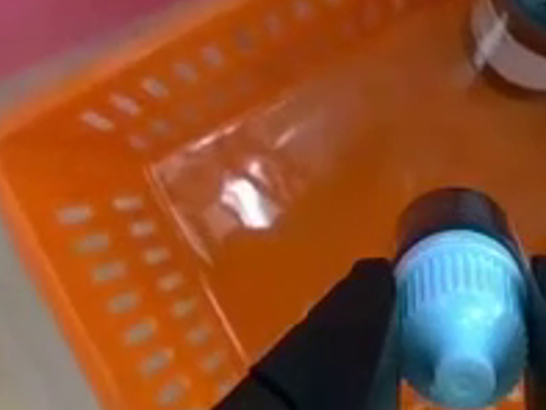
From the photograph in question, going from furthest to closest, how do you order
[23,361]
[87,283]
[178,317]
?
[23,361] → [178,317] → [87,283]

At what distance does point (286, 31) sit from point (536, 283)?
0.111m

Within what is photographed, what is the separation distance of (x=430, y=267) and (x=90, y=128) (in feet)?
0.361

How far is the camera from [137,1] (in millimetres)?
212

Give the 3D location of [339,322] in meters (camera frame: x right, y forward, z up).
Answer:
(0.007, 0.088, -0.011)

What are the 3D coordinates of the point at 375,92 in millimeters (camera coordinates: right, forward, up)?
(26, 225, 28)

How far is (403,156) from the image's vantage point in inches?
8.81

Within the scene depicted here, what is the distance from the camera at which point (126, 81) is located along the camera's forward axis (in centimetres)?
18.1

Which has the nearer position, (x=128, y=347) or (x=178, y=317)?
(x=128, y=347)

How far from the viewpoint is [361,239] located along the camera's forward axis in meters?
0.226

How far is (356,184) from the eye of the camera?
0.740 feet

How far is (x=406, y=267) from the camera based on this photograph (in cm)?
10.4

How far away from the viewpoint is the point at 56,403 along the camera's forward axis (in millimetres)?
238

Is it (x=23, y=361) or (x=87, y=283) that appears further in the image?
(x=23, y=361)

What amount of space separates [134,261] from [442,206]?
0.336 feet

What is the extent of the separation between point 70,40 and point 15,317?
0.071 metres

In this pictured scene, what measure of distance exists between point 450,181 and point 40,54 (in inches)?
4.13

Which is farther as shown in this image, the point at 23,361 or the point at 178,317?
the point at 23,361

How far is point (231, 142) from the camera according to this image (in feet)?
0.753

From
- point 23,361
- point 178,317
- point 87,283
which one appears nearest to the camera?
point 87,283

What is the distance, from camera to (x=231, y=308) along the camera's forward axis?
23.0 cm

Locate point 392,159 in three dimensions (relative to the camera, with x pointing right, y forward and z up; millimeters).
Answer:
(30, 224, 11)

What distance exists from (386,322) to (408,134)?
5.56 inches
